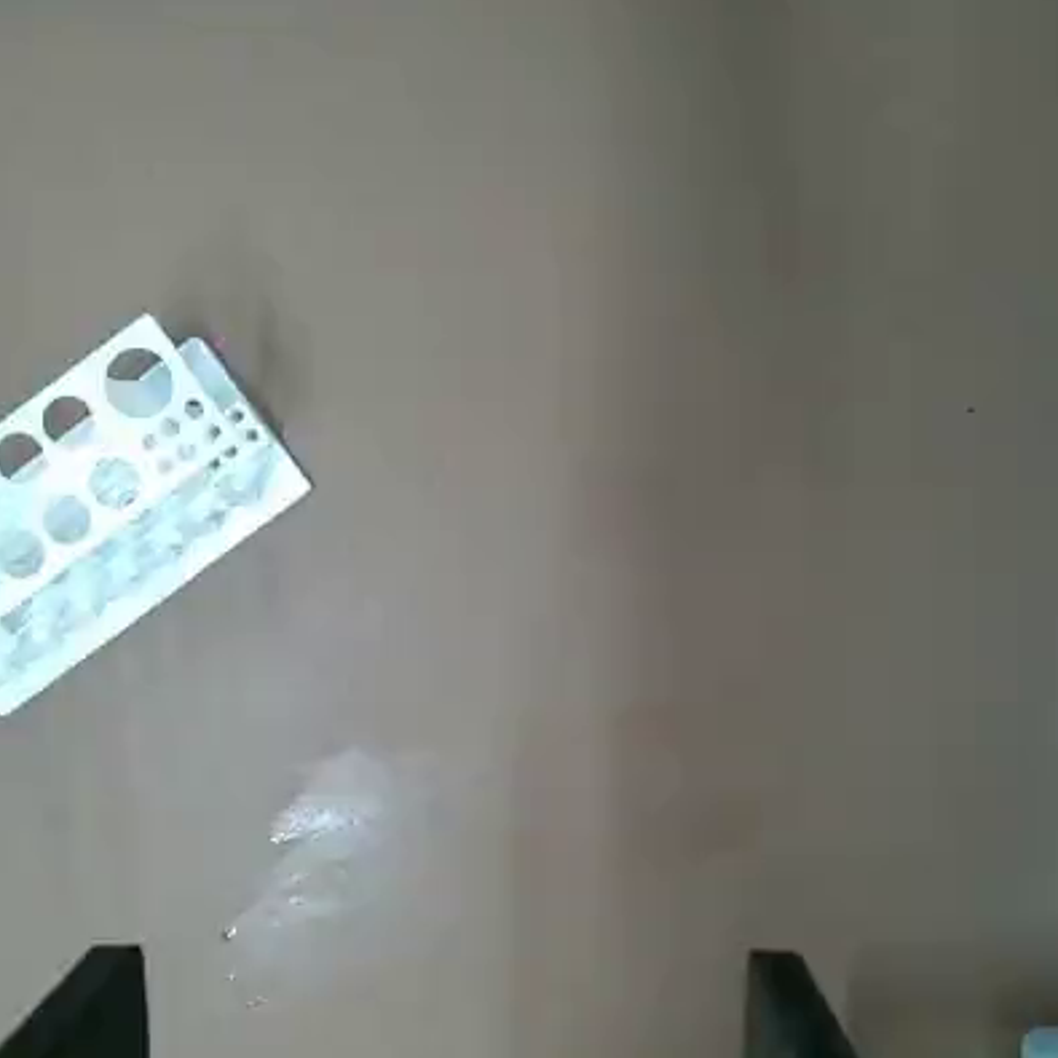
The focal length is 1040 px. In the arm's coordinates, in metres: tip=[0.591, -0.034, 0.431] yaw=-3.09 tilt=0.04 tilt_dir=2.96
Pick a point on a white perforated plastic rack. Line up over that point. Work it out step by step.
White perforated plastic rack: pixel (137, 470)
Where the gripper would land: (479, 617)
Offset right in the picture ≈ -0.153 m
Offset up in the picture ≈ 0.081 m
Picture right, in the arm's axes = (cos(yaw), sin(yaw)) = (cos(-3.09), sin(-3.09)) = (-0.999, -0.052)
Picture up, in the arm's axes = (-sin(yaw), cos(yaw)) = (0.052, -0.999)
Move = offset right × picture right + offset up × picture up = -0.153 × (-0.999, -0.052) + 0.081 × (0.052, -0.999) = (0.157, -0.073) m
Target = tip + move = (0.591, -0.034) + (0.157, -0.073) = (0.748, -0.107) m
Distance to move = √(0.157² + (-0.073)²) = 0.173 m
Lined up before the move (within 0.02 m)? 0.173 ≥ 0.02, so no
